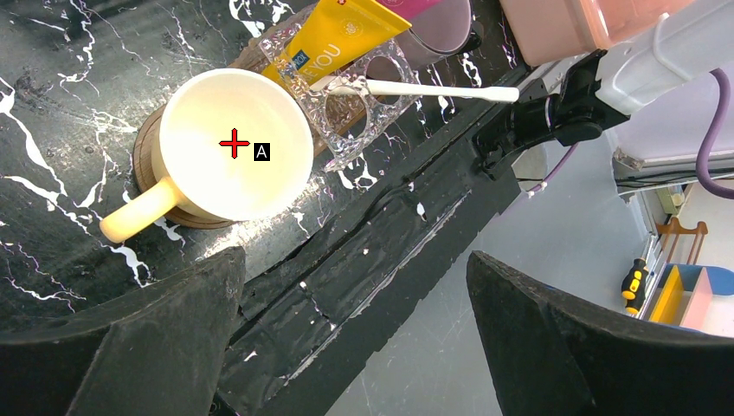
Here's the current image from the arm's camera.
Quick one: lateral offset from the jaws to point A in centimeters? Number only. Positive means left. 6.7
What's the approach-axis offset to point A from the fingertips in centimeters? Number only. 7.9
